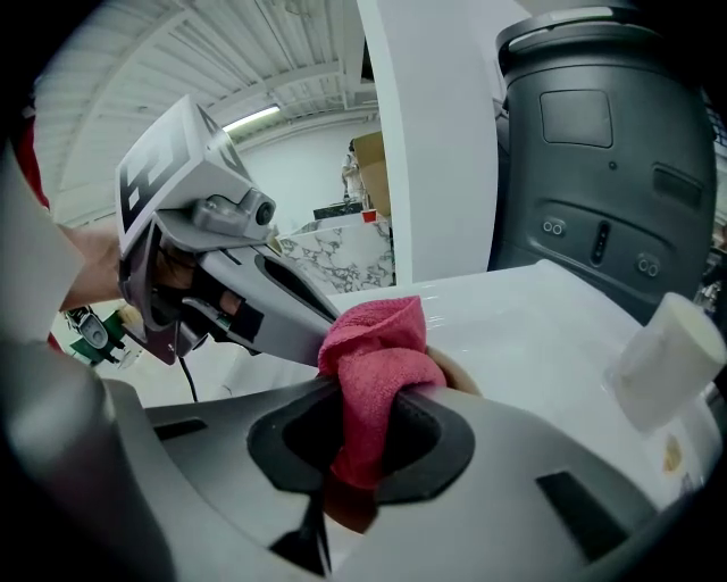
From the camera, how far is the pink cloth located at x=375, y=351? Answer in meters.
0.087
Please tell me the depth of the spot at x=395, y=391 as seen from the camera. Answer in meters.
0.074
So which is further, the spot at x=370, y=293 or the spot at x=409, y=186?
spot at x=409, y=186
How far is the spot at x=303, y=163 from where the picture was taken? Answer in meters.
2.868
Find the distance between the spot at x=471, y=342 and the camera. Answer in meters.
0.181
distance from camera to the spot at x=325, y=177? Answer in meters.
3.043
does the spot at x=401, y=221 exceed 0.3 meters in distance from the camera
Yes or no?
yes
